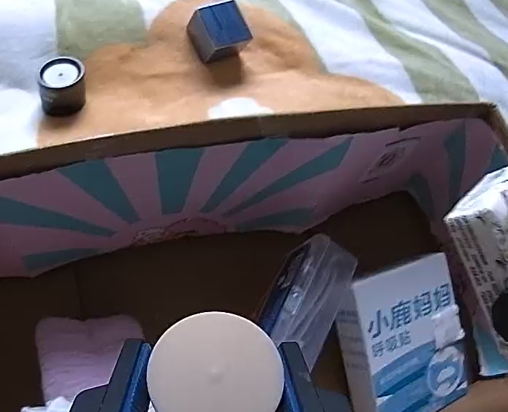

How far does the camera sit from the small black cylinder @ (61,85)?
277 millimetres.
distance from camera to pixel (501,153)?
216 millimetres.
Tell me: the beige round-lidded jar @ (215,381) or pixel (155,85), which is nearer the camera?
The beige round-lidded jar @ (215,381).
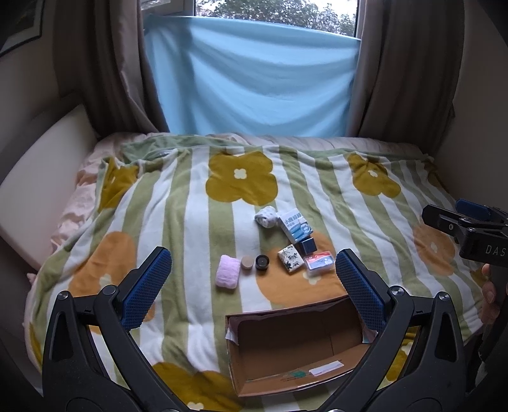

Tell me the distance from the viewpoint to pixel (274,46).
676 millimetres.
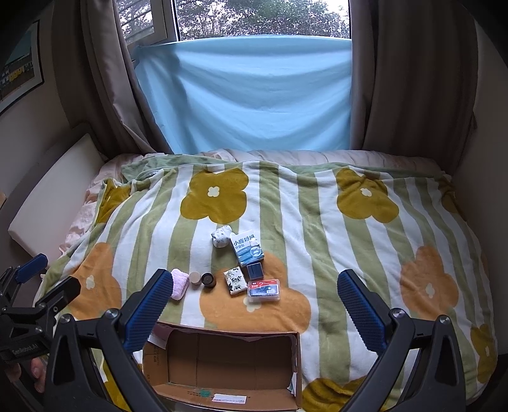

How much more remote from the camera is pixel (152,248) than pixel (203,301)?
91 millimetres.
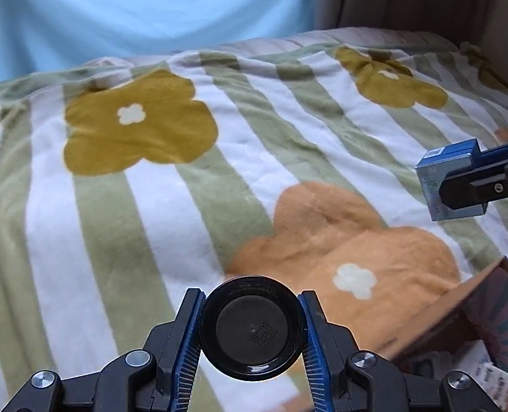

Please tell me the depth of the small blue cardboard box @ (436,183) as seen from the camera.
175 millimetres.
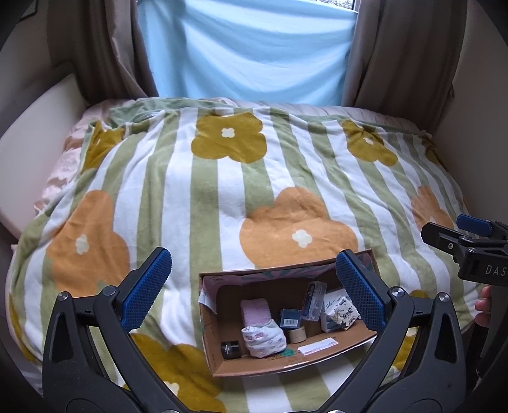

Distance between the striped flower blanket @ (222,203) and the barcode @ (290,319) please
303 millimetres.
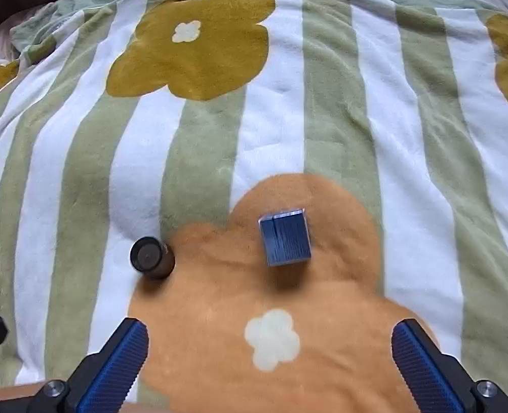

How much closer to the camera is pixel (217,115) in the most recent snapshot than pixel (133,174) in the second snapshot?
363 millimetres.
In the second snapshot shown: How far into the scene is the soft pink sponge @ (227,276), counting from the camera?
438 millimetres.
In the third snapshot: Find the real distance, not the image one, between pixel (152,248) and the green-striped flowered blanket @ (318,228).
483 millimetres.
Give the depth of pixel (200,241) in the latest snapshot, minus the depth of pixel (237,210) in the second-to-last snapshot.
-225 millimetres.
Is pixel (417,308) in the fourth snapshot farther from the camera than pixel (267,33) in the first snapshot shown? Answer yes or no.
No.
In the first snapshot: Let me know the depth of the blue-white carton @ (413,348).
213 millimetres.
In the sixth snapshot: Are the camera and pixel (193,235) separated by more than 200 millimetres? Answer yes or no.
Yes.
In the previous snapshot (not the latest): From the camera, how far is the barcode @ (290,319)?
304 millimetres.
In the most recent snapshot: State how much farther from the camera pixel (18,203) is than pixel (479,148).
73 millimetres.
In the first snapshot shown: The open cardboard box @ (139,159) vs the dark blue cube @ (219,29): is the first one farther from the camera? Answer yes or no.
No.
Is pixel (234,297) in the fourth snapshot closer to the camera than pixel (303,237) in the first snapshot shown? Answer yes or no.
Yes.
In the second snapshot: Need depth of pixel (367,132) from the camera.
949 millimetres.
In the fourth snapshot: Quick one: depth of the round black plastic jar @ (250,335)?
90 millimetres.
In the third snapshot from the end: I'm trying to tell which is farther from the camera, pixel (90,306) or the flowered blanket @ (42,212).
The flowered blanket @ (42,212).
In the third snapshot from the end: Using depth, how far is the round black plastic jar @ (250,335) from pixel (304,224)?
292 millimetres.
